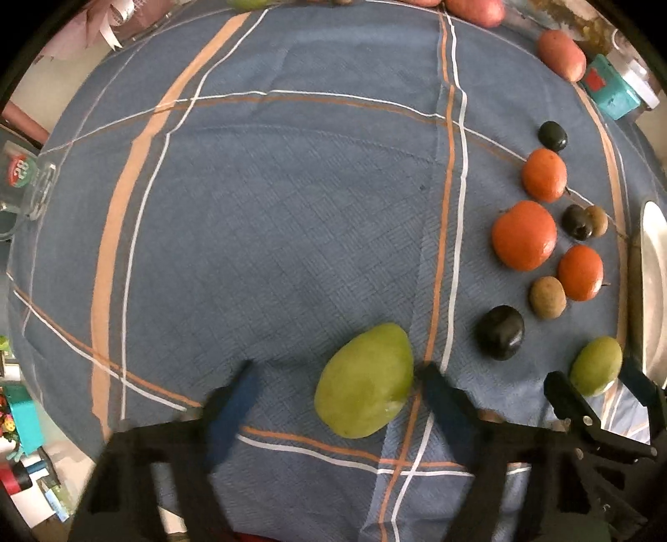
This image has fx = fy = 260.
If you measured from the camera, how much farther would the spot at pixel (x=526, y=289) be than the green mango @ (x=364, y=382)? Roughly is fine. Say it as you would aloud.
Twenty-nine millimetres.
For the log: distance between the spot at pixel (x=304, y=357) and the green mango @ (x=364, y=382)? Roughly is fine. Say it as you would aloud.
Thirty-nine millimetres.
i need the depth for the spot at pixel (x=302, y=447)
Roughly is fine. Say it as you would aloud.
One hundred sixteen millimetres.
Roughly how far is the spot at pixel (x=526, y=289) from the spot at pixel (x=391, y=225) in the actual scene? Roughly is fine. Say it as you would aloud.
Eighty-nine millimetres.
